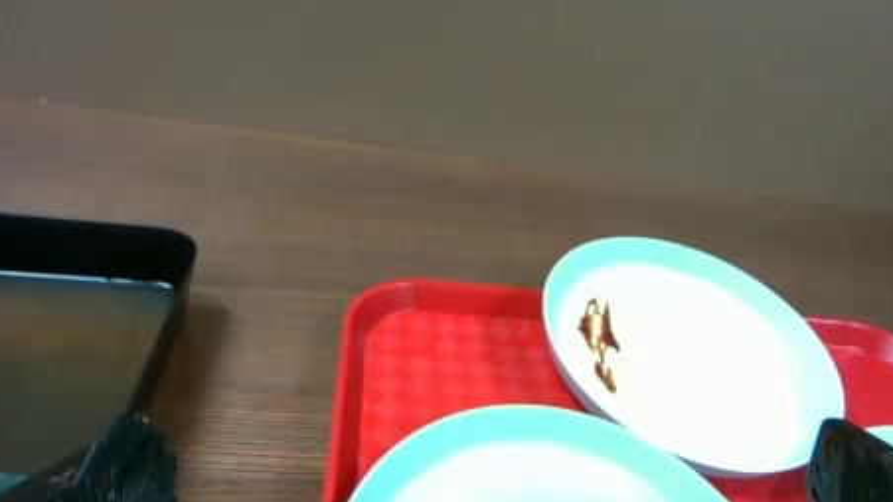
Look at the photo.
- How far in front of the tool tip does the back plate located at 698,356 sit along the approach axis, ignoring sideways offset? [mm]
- 258 mm or so.
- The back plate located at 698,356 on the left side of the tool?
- no
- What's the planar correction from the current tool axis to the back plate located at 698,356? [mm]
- Shift 130 mm to the right and 178 mm down.
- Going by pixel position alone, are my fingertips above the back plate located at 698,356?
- No.
